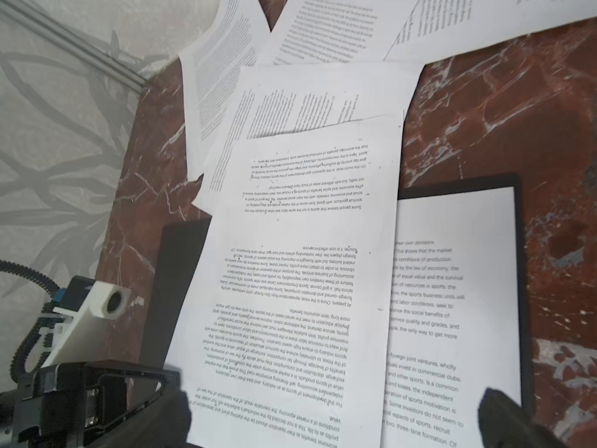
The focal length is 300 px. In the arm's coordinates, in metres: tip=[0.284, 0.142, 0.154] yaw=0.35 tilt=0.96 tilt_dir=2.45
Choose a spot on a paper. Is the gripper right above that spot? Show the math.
Paper: pixel (279, 345)
Going straight down, the gripper lands at: (446, 368)
Gap right in the picture ~ -0.156 m
Gap up in the picture ~ 0.012 m
Picture right, in the arm's axes = (cos(yaw), sin(yaw)) = (cos(0.35), sin(0.35)) = (0.939, 0.343)
Picture up, in the arm's axes = (-sin(yaw), cos(yaw)) = (-0.343, 0.939)
Move = gap right * picture right + gap up * picture up = -0.156 * (0.939, 0.343) + 0.012 * (-0.343, 0.939) = (-0.151, -0.042) m
Goal = tip + move = (0.284, 0.142) + (-0.151, -0.042) = (0.133, 0.100) m
Length of the move = sqrt((-0.151)**2 + (-0.042)**2) = 0.157 m
Lined up (within 0.02 m)? 0.157 >= 0.02, so no
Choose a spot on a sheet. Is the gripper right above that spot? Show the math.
Sheet: pixel (343, 18)
Going straight down, the gripper lands at: (446, 368)
Gap right in the picture ~ -0.073 m
Gap up in the picture ~ 0.354 m
Picture right, in the arm's axes = (cos(yaw), sin(yaw)) = (cos(0.35), sin(0.35)) = (0.939, 0.343)
Picture up, in the arm's axes = (-sin(yaw), cos(yaw)) = (-0.343, 0.939)
Move = gap right * picture right + gap up * picture up = -0.073 * (0.939, 0.343) + 0.354 * (-0.343, 0.939) = (-0.190, 0.307) m
Goal = tip + move = (0.284, 0.142) + (-0.190, 0.307) = (0.094, 0.449) m
Length of the move = sqrt((-0.190)**2 + 0.307**2) = 0.361 m
Lined up (within 0.02 m)? 0.361 >= 0.02, so no
